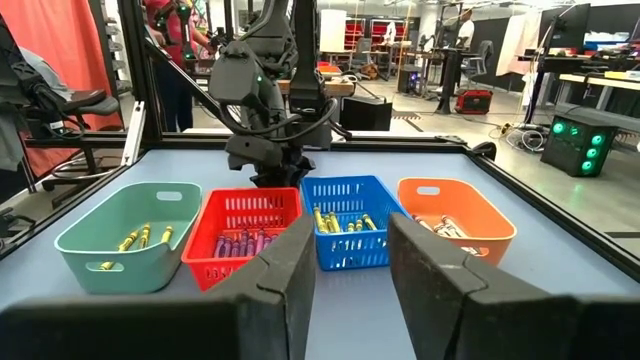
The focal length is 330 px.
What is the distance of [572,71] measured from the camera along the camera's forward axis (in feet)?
10.69

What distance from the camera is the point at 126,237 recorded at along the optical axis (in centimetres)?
40.1

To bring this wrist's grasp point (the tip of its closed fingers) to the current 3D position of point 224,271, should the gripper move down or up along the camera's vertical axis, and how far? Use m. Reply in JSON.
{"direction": "down", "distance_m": 0.063}

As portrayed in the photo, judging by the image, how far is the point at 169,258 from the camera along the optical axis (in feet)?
1.06

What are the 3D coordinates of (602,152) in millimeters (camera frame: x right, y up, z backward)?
(2544, 254, -2903)

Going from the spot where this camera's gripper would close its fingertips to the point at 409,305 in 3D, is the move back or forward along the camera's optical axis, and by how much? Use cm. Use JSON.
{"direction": "back", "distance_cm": 2.1}

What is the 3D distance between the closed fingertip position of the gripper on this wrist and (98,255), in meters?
0.28

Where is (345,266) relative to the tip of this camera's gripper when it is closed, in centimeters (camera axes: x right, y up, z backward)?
(1.8, -7.7, -25.3)

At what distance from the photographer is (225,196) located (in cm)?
42.0

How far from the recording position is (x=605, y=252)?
1.316 ft

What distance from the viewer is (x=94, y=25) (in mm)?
2944

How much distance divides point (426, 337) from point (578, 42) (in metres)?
4.37

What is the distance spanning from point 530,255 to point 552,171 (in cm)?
343.8

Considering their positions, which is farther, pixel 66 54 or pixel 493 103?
pixel 493 103

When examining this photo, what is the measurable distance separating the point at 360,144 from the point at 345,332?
0.53 meters

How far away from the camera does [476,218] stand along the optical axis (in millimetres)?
421

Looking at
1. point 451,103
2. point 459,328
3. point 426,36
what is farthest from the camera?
point 451,103

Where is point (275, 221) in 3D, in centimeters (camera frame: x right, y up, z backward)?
(-5.9, -5.4, -43.6)

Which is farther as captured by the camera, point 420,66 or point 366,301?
point 420,66

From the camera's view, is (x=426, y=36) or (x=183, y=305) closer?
(x=183, y=305)

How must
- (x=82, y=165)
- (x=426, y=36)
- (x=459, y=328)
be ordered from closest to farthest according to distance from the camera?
(x=459, y=328)
(x=82, y=165)
(x=426, y=36)

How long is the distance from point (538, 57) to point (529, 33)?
443 mm

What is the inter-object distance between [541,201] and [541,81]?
12.908ft

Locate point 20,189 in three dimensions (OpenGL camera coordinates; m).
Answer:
(-2.062, -0.060, -2.226)

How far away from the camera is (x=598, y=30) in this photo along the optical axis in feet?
10.74

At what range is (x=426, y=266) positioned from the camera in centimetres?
7.5

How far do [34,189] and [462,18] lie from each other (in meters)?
4.57
